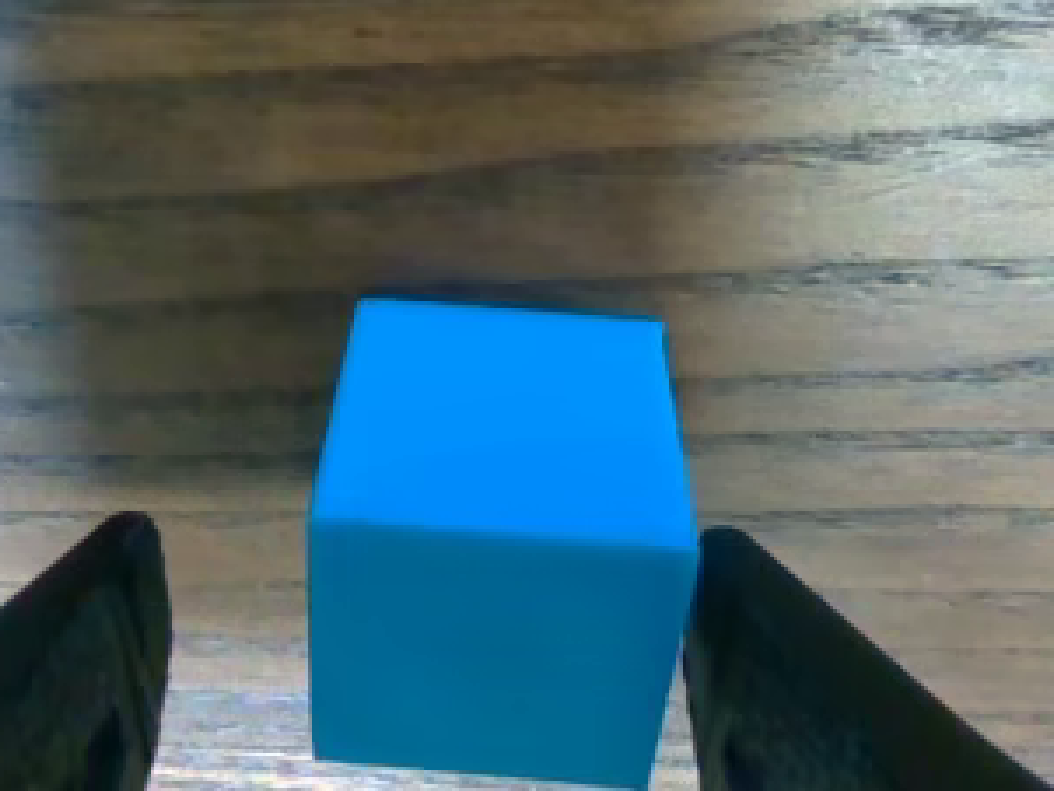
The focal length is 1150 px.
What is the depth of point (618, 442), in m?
0.082
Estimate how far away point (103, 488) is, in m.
0.109
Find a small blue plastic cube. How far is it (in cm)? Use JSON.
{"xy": [498, 523], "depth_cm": 7.6}
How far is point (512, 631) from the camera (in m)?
0.079
